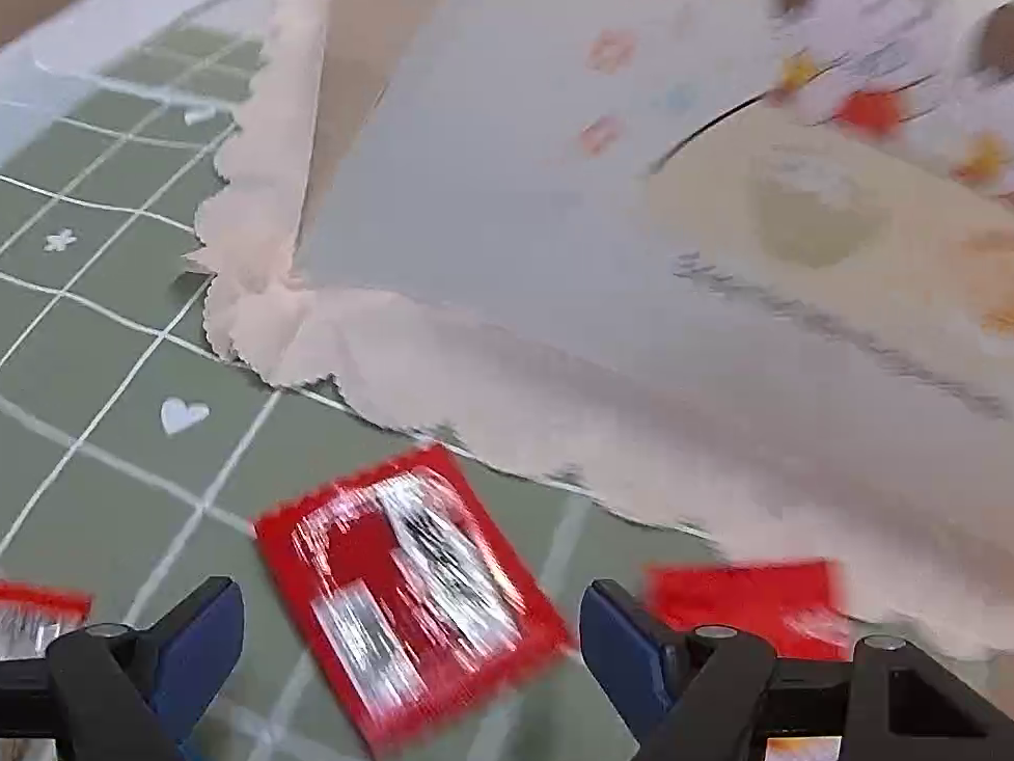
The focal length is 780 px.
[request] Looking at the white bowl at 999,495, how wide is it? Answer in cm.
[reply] No white bowl in view, so I can't say.
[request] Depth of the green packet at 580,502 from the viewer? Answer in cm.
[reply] I don't see any green packet in this image.
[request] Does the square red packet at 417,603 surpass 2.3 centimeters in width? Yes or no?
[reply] Yes.
